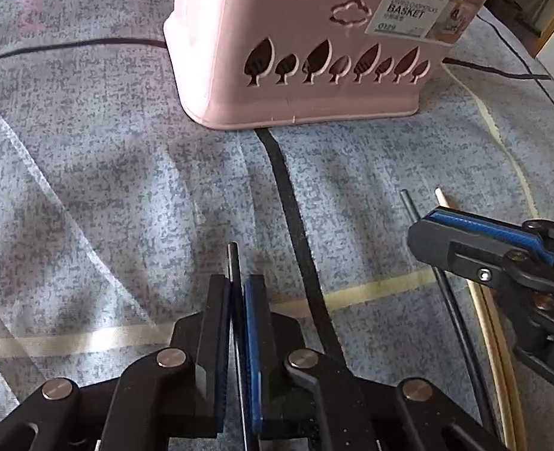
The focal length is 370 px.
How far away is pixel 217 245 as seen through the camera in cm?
13.7

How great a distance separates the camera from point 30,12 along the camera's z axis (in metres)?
0.163

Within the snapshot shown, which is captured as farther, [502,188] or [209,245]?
[502,188]

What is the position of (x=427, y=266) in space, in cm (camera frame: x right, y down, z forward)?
(7.0, 2.0, 16.0)

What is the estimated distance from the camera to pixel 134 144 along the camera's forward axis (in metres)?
0.145

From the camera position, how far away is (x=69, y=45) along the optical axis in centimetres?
16.0

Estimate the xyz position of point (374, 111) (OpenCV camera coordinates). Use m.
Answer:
(0.055, -0.062, 0.194)

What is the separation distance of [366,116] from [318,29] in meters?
0.070

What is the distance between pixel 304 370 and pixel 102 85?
0.155 meters

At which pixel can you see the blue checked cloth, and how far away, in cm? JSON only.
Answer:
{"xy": [34, 159], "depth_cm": 12.8}

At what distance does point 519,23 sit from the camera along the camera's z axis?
263.8 cm

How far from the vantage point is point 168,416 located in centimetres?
6.9

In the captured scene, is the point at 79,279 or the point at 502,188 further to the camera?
the point at 502,188

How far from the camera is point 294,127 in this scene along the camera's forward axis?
174 mm

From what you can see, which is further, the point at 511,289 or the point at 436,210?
the point at 436,210

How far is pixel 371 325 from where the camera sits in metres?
0.140

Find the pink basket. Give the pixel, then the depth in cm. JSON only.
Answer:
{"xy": [304, 10], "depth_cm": 12.2}

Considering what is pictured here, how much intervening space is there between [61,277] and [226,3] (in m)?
0.114

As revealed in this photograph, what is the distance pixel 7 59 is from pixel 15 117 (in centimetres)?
4.9
